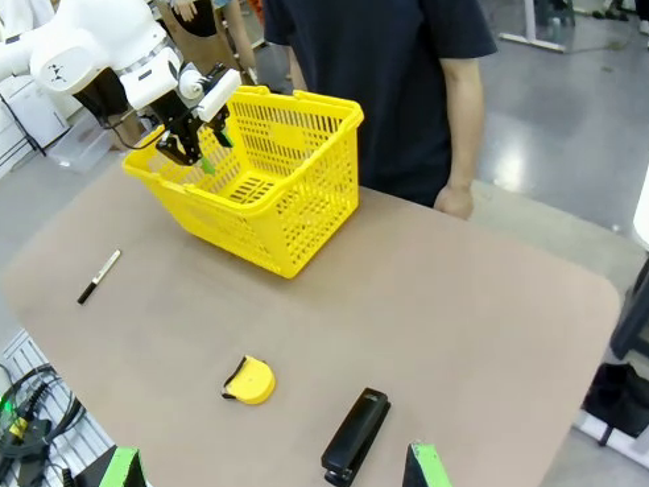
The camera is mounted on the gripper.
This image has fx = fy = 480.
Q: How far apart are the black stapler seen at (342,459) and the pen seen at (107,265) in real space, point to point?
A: The pen seen at (107,265) lies at a distance from the black stapler seen at (342,459) of about 24.9 inches.
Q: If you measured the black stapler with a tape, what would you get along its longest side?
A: The true length of the black stapler, not its pixel size, is 4.7 inches.
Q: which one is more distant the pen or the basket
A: Between the pen and the basket, the one lying at greater depth is the pen.
